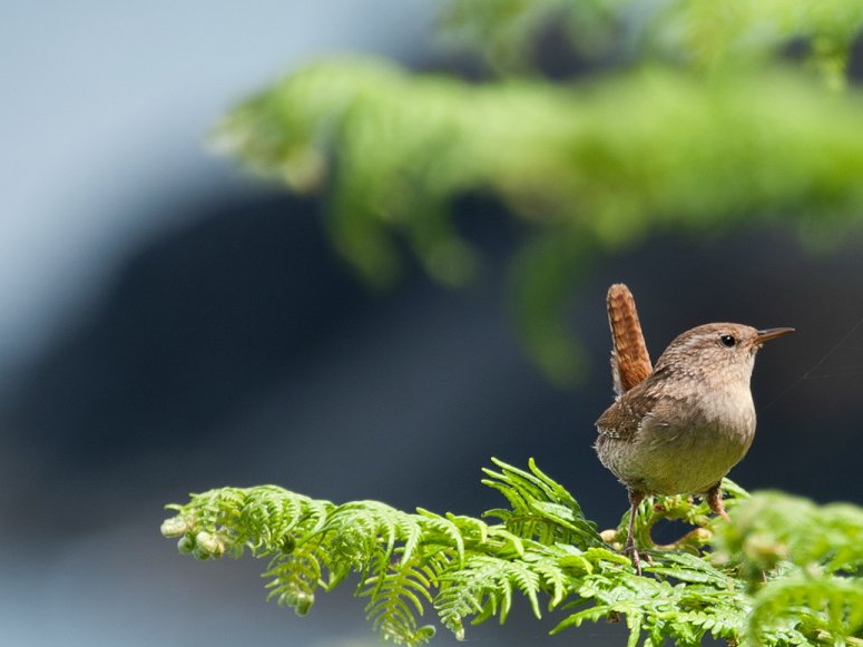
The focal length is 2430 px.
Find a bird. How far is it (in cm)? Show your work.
Position in the image: (677, 410)
Edges: (634, 568), (700, 326)
Size in pixels = sqrt((700 - 634)**2 + (568 - 326)**2) = 251 px
True size ~ 8.0 cm
Distance from the camera = focal length * true size / size in pixels = 2430 * 8.0 / 251 = 77.5 cm
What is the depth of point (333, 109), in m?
0.433
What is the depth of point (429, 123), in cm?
41.8
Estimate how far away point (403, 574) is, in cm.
59.6
